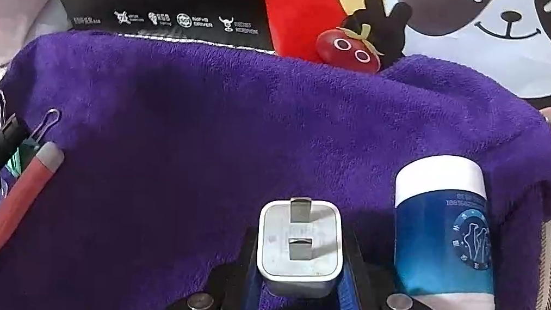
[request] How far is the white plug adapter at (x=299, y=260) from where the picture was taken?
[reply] approximately 9.7 cm
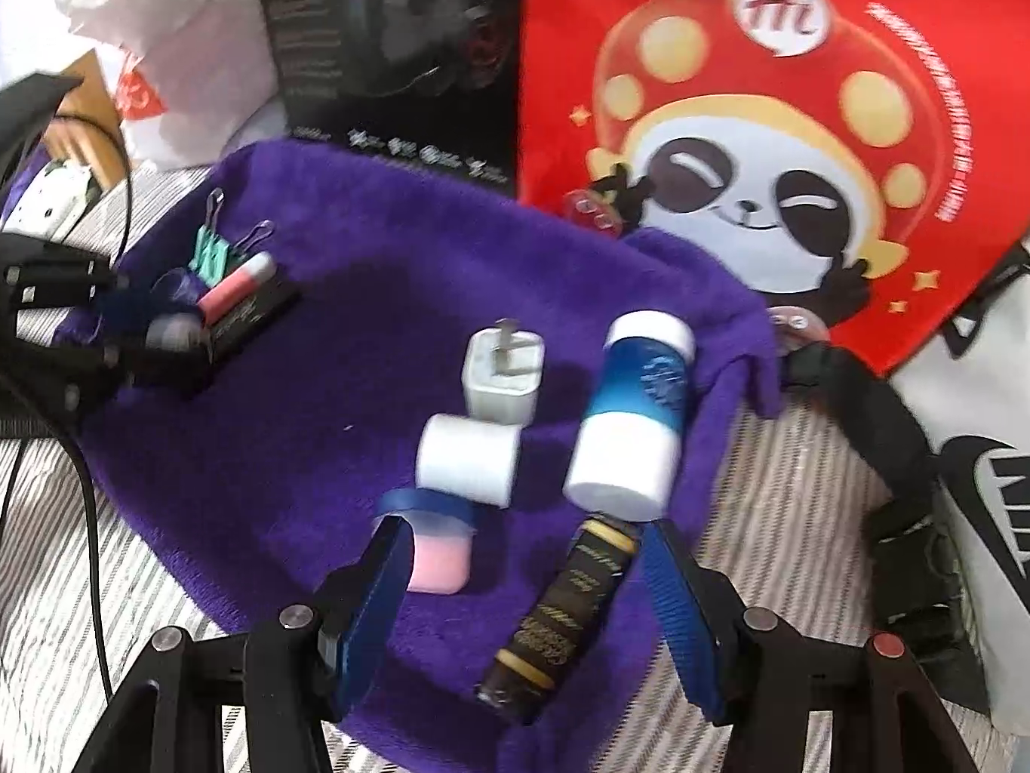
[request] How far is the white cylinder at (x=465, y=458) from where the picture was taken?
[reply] approximately 15.2 cm
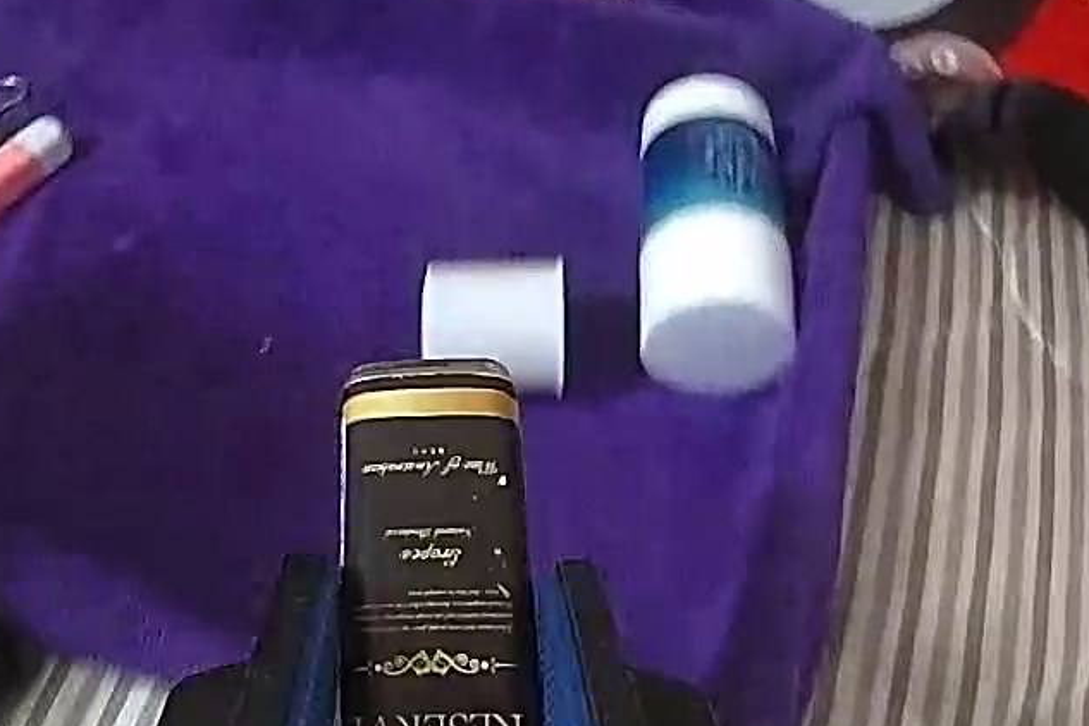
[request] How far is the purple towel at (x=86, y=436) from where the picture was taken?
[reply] approximately 25.1 cm
